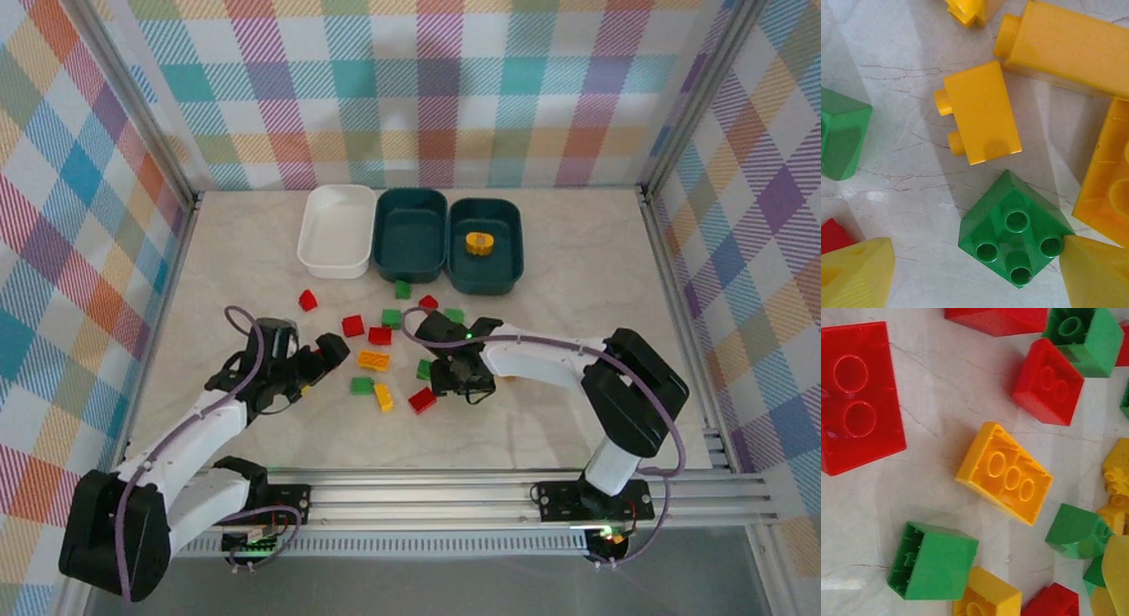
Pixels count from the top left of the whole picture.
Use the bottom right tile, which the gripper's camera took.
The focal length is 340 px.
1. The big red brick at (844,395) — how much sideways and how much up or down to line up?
30 mm left and 31 mm up
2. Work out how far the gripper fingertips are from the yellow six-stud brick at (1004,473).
roughly 89 mm
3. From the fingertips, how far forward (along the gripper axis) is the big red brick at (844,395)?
roughly 41 mm
